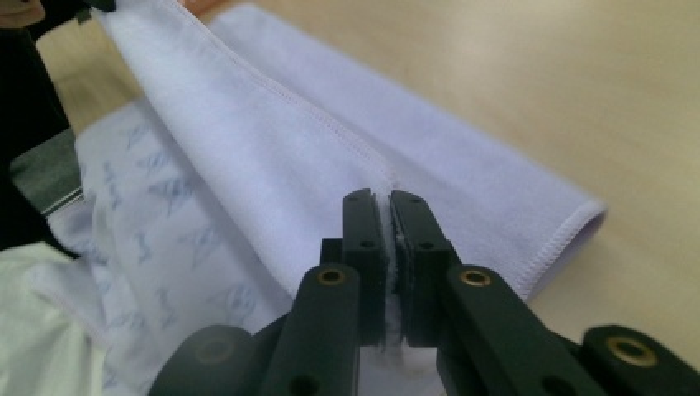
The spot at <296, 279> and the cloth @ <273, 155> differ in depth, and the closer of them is the spot at <296, 279>.
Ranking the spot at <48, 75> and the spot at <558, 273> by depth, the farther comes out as the spot at <48, 75>.
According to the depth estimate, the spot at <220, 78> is 22 cm from the camera.
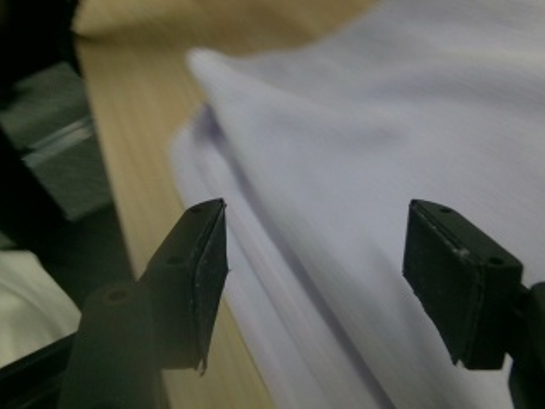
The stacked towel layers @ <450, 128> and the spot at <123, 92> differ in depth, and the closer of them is the stacked towel layers @ <450, 128>.
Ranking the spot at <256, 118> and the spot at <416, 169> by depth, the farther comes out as the spot at <256, 118>.
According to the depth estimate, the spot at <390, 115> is 20 cm from the camera.
